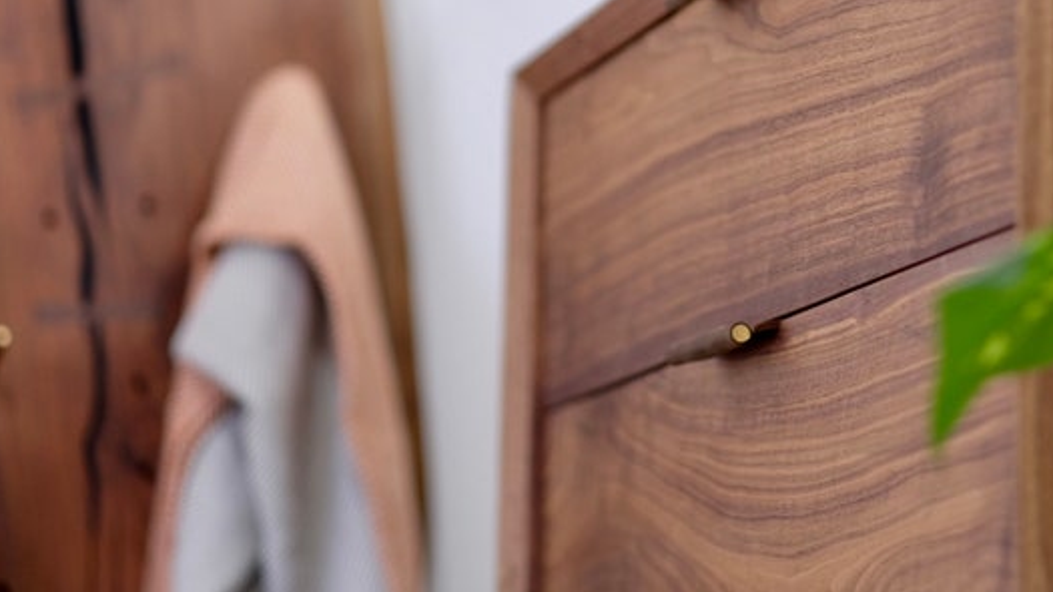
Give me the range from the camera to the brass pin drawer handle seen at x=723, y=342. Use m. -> 1.78 meters
